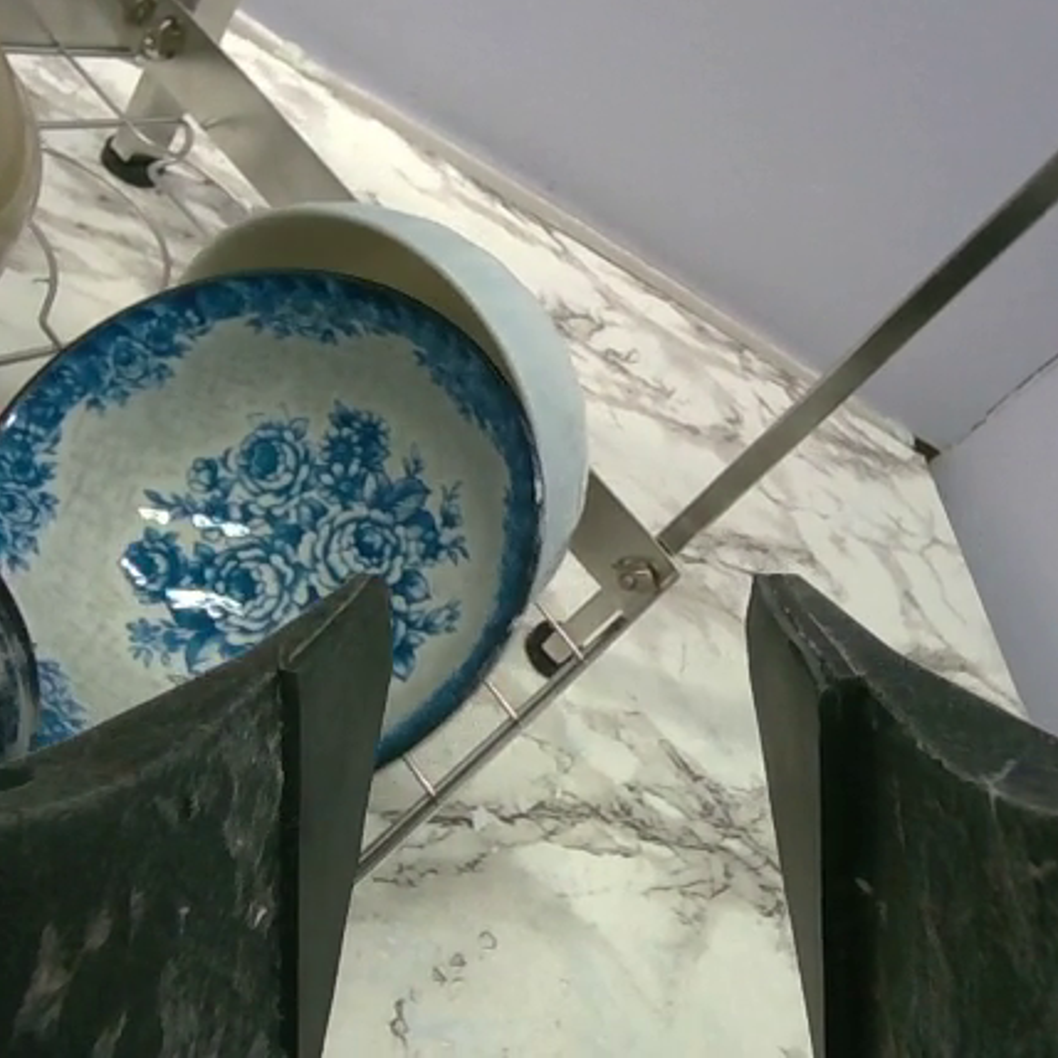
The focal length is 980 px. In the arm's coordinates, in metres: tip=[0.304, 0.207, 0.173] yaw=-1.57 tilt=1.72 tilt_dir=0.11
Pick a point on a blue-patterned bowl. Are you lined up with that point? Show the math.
Blue-patterned bowl: at (250, 441)
Where the gripper would land if it went straight down: (205, 966)
Gap right in the picture ≈ -0.045 m, after correcting for the viewing angle (in raw pixels, the point is right of the landing spot)
Gap up in the picture ≈ 0.084 m
Picture right, in the arm's axes = (cos(yaw), sin(yaw)) = (cos(-1.57), sin(-1.57)) = (0.001, -1.000)
Picture up, in the arm's axes = (-sin(yaw), cos(yaw)) = (1.000, 0.001)
Move = gap right · picture right + gap up · picture up = -0.045 · (0.001, -1.000) + 0.084 · (1.000, 0.001) = (0.084, 0.045) m
Goal = tip + move = (0.304, 0.207) + (0.084, 0.045) = (0.388, 0.252) m
Distance to move = √(0.084² + 0.045²) = 0.095 m
Lined up (within 0.02 m)? 0.095 ≥ 0.02, so no
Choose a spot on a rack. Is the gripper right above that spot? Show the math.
Rack: at (48, 13)
Where the gripper would land if it went straight down: (205, 966)
Gap right in the picture ≈ -0.158 m
Gap up in the picture ≈ 0.242 m
Picture right, in the arm's axes = (cos(yaw), sin(yaw)) = (cos(-1.57), sin(-1.57)) = (0.001, -1.000)
Picture up, in the arm's axes = (-sin(yaw), cos(yaw)) = (1.000, 0.001)
Move = gap right · picture right + gap up · picture up = -0.158 · (0.001, -1.000) + 0.242 · (1.000, 0.001) = (0.242, 0.158) m
Goal = tip + move = (0.304, 0.207) + (0.242, 0.158) = (0.546, 0.365) m
Distance to move = √(0.242² + 0.158²) = 0.289 m
Lined up (within 0.02 m)? 0.289 ≥ 0.02, so no
